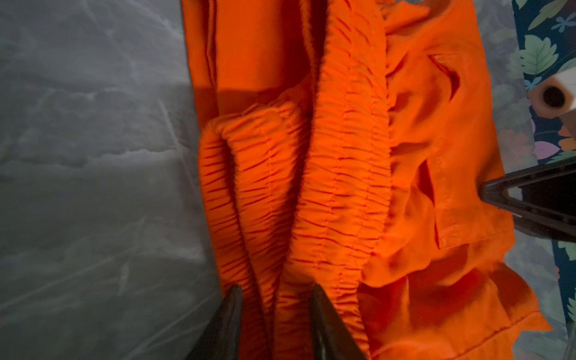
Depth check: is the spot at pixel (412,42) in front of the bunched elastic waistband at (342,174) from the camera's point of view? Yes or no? no
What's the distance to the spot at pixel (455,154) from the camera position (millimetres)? 168 mm
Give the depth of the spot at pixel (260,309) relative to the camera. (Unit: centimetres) 9 cm
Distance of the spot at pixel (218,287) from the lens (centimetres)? 10 cm
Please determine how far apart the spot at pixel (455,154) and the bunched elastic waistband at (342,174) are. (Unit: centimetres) 15 cm
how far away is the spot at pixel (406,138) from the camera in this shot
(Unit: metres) 0.14 m
